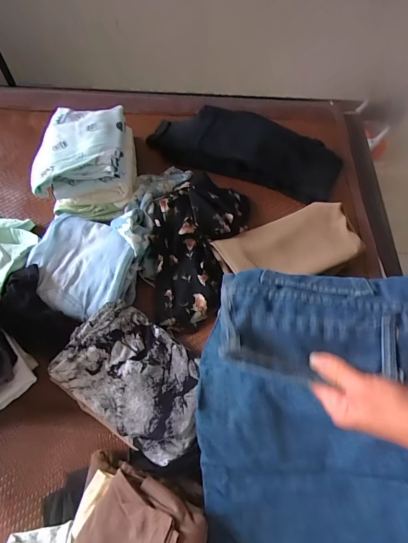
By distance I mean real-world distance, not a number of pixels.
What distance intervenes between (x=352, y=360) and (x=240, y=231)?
0.400 metres

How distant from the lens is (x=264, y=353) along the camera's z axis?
1.092 ft

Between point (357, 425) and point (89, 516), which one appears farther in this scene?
point (89, 516)

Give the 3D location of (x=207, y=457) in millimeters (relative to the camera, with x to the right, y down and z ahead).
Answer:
(4, 253, 454)

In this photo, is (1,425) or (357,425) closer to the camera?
(357,425)

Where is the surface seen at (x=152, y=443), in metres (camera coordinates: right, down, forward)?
(-0.077, 0.255, 0.496)

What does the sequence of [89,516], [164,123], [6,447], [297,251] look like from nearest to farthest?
[89,516] < [6,447] < [297,251] < [164,123]

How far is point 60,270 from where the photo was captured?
0.637 m

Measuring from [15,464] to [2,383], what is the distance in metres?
0.124

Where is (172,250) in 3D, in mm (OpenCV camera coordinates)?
(-62, -41, 667)

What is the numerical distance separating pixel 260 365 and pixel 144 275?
0.398 metres

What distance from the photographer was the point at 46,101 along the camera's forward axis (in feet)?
3.177

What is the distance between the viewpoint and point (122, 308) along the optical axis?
0.584 metres

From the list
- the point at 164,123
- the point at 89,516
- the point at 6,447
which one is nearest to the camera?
the point at 89,516

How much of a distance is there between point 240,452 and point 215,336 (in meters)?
0.159

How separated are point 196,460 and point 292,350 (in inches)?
10.23

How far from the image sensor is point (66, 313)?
61.4 cm

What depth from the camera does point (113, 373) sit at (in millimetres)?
550

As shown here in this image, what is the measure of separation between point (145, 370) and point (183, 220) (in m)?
0.293

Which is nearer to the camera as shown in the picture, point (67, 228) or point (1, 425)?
point (1, 425)

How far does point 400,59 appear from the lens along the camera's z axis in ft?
3.601

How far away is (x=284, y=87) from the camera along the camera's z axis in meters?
1.381

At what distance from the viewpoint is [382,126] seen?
124.6 cm
